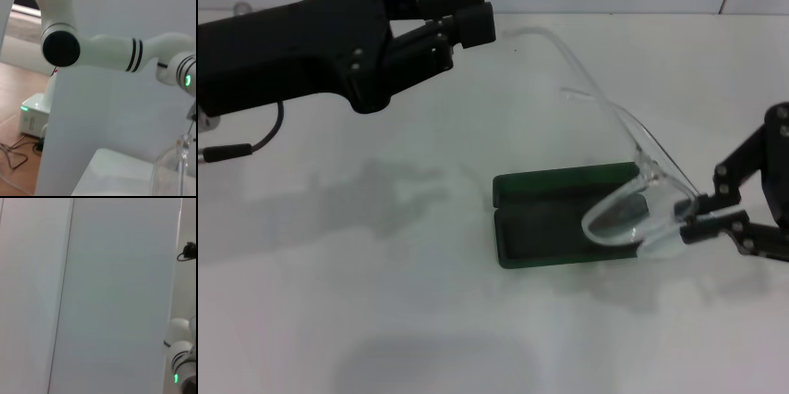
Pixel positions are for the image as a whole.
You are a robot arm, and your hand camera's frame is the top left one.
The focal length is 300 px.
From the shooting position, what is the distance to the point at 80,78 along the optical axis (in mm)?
833

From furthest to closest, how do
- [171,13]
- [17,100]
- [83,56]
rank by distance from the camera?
[17,100], [171,13], [83,56]

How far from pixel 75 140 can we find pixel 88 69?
0.707ft

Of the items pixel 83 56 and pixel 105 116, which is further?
pixel 105 116

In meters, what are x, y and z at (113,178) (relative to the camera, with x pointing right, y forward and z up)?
(0.036, 0.694, -0.187)

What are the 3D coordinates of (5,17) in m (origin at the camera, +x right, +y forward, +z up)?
(-0.098, 0.321, 0.085)

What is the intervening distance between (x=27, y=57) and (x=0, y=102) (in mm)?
1447

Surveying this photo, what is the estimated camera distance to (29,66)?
3865mm

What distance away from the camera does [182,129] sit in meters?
0.80

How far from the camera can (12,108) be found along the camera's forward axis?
2.62 m

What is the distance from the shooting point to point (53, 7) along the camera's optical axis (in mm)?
483

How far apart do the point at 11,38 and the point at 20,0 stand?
580 millimetres

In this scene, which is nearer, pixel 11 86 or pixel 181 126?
pixel 181 126

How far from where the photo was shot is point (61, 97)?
862 mm

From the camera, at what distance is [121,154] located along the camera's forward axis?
2.690 feet

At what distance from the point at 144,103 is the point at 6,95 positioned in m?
2.29

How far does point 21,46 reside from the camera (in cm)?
411.2
